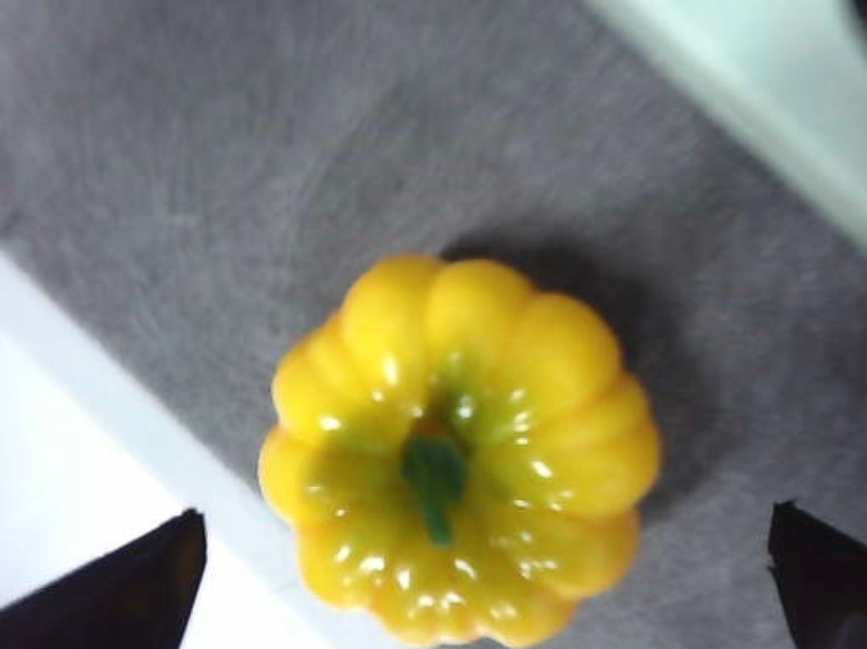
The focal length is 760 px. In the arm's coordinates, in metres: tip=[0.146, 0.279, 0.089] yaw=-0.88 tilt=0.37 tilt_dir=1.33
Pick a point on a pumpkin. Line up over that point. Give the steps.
Pumpkin: at (458, 448)
Going straight down, the gripper lands at: (515, 499)
Offset right in the picture ≈ -0.011 m
Offset up in the picture ≈ 0.010 m
Picture right, in the arm's axes = (cos(yaw), sin(yaw)) = (cos(-0.88), sin(-0.88)) = (0.637, -0.771)
Picture up, in the arm's axes = (-sin(yaw), cos(yaw)) = (0.771, 0.637)
Move = offset right · picture right + offset up · picture up = -0.011 · (0.637, -0.771) + 0.010 · (0.771, 0.637) = (0.001, 0.015) m
New position = tip + move = (0.146, 0.279) + (0.001, 0.015) = (0.147, 0.294) m
Length of the move = √(0.001² + 0.015²) = 0.015 m
Lined up already (within 0.02 m)? 0.015 < 0.02, so yes
